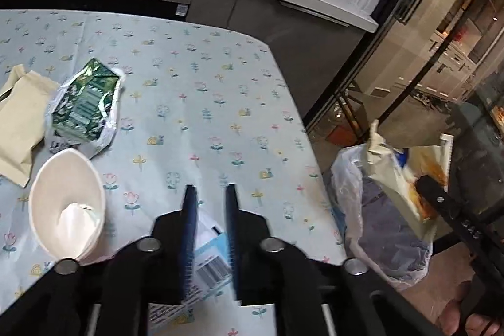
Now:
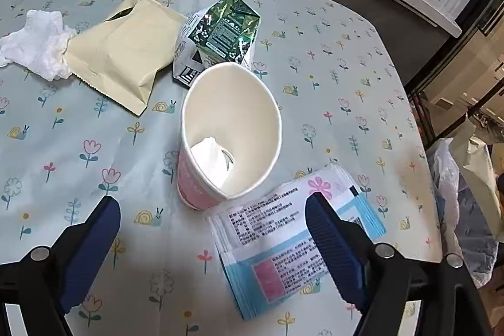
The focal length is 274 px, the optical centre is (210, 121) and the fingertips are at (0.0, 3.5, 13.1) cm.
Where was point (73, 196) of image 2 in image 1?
out of view
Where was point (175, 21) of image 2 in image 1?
[46, 95]
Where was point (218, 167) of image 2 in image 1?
[84, 226]
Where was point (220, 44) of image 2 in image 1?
[84, 111]
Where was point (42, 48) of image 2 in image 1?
out of view
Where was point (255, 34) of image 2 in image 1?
[116, 94]
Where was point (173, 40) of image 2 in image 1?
[42, 118]
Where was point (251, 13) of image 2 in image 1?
[111, 74]
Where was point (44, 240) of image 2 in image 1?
out of view
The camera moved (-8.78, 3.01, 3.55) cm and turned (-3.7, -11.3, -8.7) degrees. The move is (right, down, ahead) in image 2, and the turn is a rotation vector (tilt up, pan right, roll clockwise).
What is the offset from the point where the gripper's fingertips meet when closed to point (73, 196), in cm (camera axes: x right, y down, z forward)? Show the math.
Match in image 1: out of view, so can't triangulate
Estimated depth ~ 18.0 cm
Right of the camera ~ -10.2 cm
Down from the camera ~ 5.6 cm
Offset = (right, down, depth) - fingertips = (-10.2, 5.6, 18.0) - (0.0, 3.5, 13.1) = (-10.2, 2.1, 4.9) cm
If I closed now, would that point be between the fingertips? no
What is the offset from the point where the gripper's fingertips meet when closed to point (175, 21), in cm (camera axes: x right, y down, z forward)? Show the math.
Match in image 1: (46, 95)
Lens distortion: too large to triangulate
Estimated depth ~ 26.0 cm
Right of the camera ~ -3.5 cm
Down from the camera ~ -10.1 cm
Offset = (right, down, depth) - fingertips = (-3.5, -10.1, 26.0) - (0.0, 3.5, 13.1) = (-3.5, -13.6, 12.9) cm
If I closed now, would that point be between the fingertips? no
